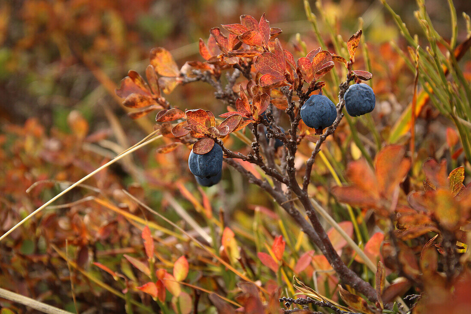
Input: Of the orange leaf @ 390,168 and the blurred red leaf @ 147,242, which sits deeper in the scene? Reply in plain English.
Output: Farther: the blurred red leaf
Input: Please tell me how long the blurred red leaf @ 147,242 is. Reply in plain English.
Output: I'd put the blurred red leaf @ 147,242 at 1.0 centimeters.
